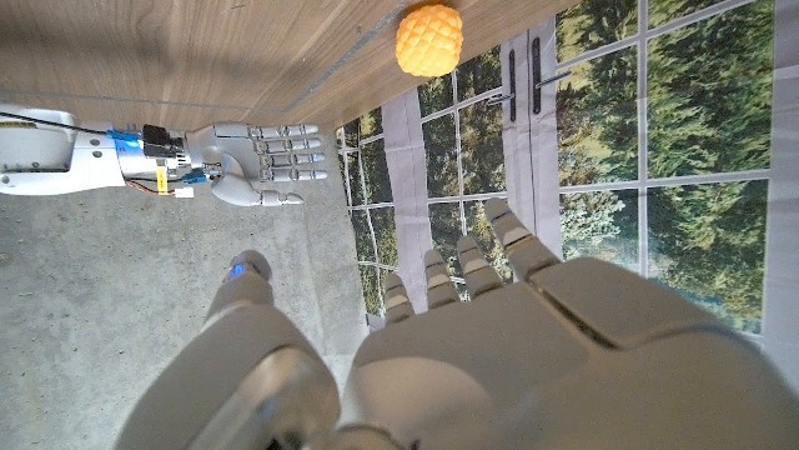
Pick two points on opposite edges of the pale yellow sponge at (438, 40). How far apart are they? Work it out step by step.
Real span ≈ 9.3 cm
Edges: (397, 40), (462, 40)
Span in pixels = 462 - 397 = 65 px
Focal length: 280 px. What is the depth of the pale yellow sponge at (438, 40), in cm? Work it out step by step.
Distance from the camera = focal length × real span / span in pixels = 280 × 9.3 / 65 = 40.1 cm
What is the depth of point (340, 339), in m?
1.06
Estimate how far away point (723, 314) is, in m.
0.38
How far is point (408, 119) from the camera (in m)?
0.77
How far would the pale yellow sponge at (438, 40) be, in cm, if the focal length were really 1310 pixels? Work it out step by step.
Distance from the camera = focal length × real span / span in pixels = 1310 × 9.3 / 65 = 187.4 cm
